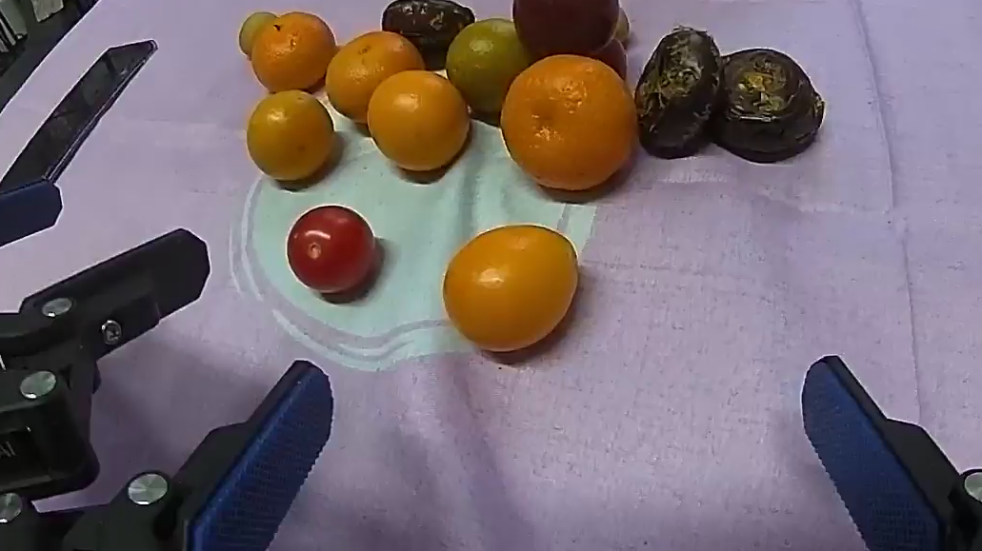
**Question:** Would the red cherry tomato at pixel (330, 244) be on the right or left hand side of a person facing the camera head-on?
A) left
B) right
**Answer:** B

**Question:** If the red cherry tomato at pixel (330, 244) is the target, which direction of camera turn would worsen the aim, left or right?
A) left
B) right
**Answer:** B

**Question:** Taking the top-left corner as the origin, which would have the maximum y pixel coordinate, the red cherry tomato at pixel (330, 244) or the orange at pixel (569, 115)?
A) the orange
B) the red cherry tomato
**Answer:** B

